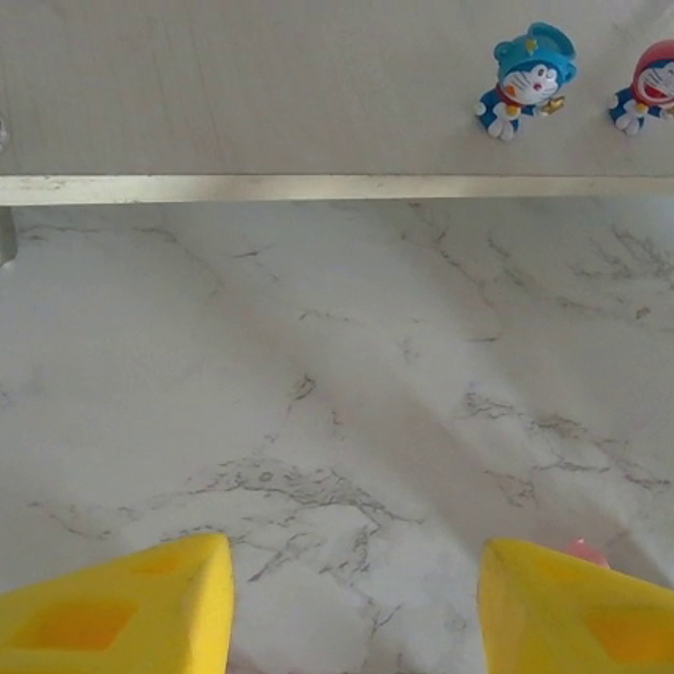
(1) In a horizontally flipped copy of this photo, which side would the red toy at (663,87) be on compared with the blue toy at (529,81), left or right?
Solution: left
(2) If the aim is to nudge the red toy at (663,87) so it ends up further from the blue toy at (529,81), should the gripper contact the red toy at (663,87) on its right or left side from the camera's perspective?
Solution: left
